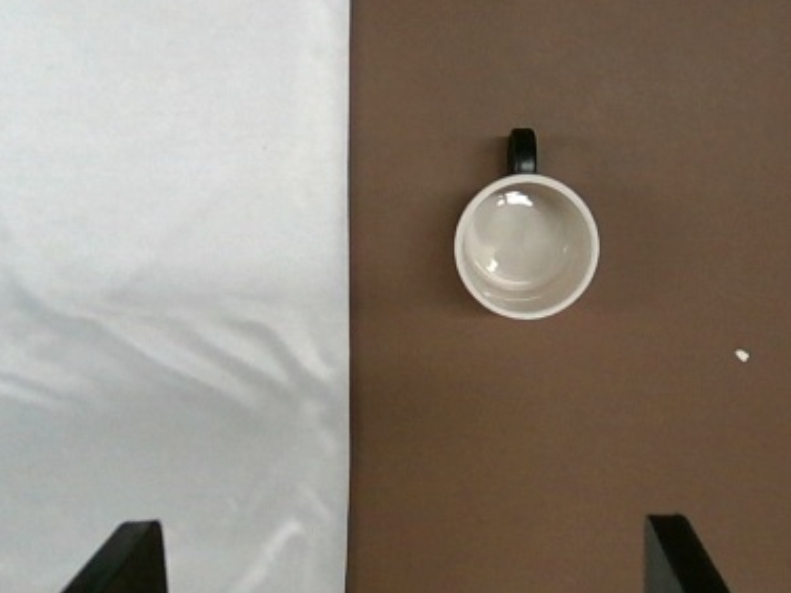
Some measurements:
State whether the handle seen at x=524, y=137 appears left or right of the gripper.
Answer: Right, judging by the image.
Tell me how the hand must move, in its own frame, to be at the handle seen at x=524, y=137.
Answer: The gripper should go 5.9 cm to the right, 8.0 cm up and 42.3 cm forward.
